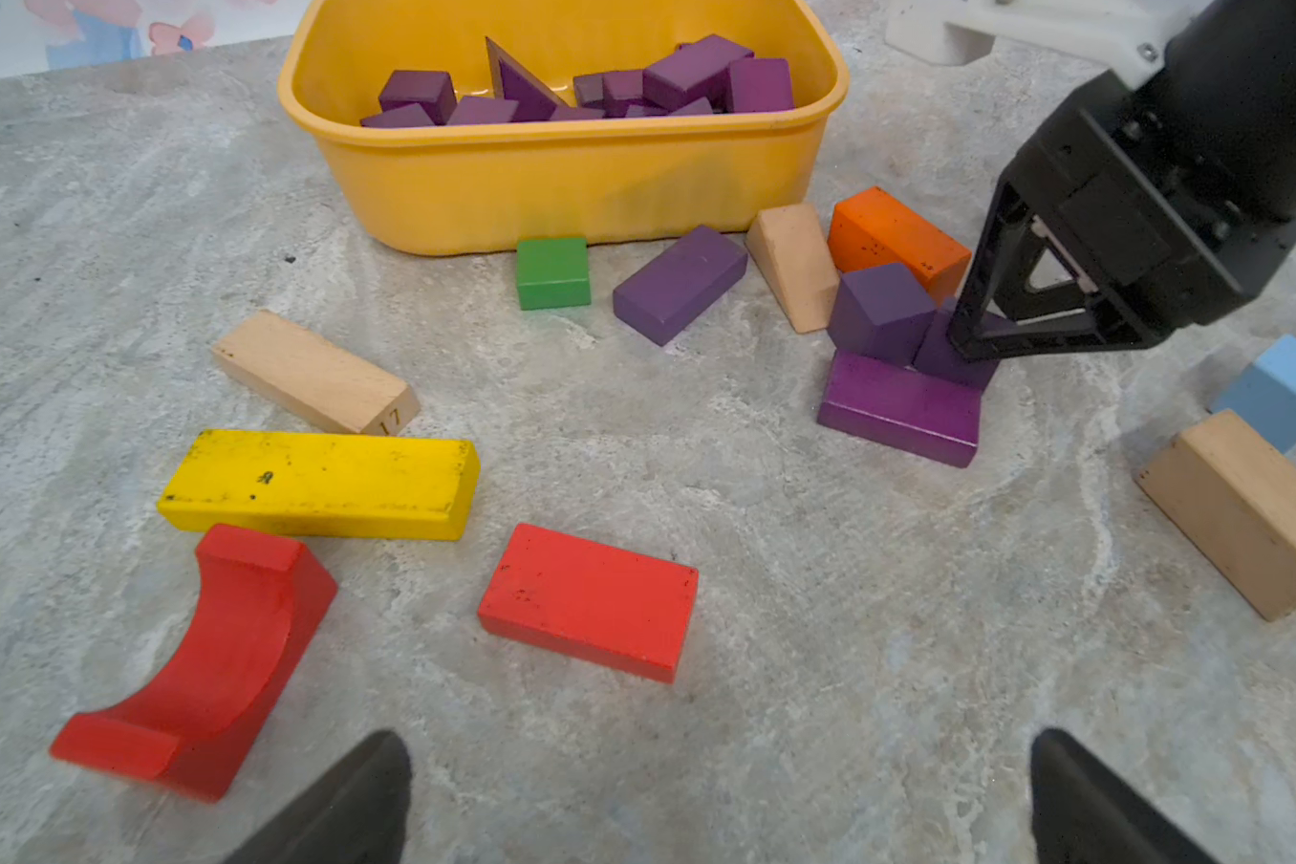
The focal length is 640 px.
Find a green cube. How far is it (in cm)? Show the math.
Pixel: (552, 272)
Edges: (516, 276), (589, 270)
Span in pixels = sqrt((589 - 516)^2 + (276 - 270)^2) = 73 px
Actual span ≈ 3.2 cm
Depth = focal length * actual span / span in pixels = 640 * 3.2 / 73 = 28.1 cm
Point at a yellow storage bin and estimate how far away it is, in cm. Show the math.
Pixel: (563, 183)
Edges: (288, 115), (845, 98)
Span in pixels = sqrt((845 - 288)^2 + (115 - 98)^2) = 557 px
Actual span ≈ 23.1 cm
Depth = focal length * actual span / span in pixels = 640 * 23.1 / 557 = 26.5 cm
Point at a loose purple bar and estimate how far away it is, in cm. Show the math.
Pixel: (680, 285)
Edges: (657, 257), (703, 310)
Span in pixels = sqrt((703 - 657)^2 + (310 - 257)^2) = 70 px
Actual span ≈ 3.4 cm
Depth = focal length * actual span / span in pixels = 640 * 3.4 / 70 = 31.1 cm
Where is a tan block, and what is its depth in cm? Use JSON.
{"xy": [1257, 516], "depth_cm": 22.0}
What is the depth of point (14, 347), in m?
0.260
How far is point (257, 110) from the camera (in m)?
0.385
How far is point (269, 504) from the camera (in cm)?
21.0
